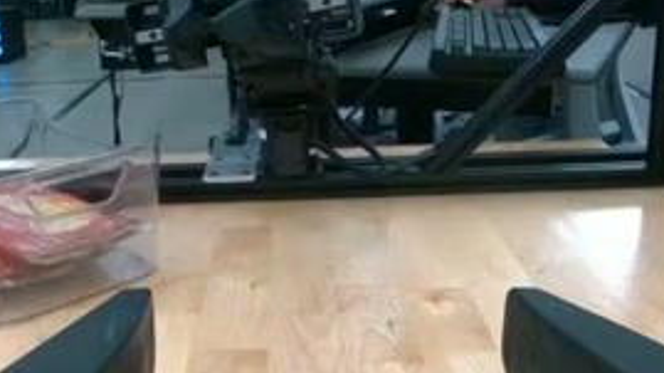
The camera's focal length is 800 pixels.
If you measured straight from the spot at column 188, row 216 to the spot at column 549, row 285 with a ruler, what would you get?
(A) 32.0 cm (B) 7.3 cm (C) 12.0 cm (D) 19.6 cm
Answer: A
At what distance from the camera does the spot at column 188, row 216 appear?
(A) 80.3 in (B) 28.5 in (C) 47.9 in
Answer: B
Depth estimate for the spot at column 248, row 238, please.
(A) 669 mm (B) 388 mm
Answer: A
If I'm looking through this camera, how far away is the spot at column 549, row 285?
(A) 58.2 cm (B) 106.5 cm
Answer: A
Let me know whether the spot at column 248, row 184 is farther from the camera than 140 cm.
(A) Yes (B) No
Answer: B
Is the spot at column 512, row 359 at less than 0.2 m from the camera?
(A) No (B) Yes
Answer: B
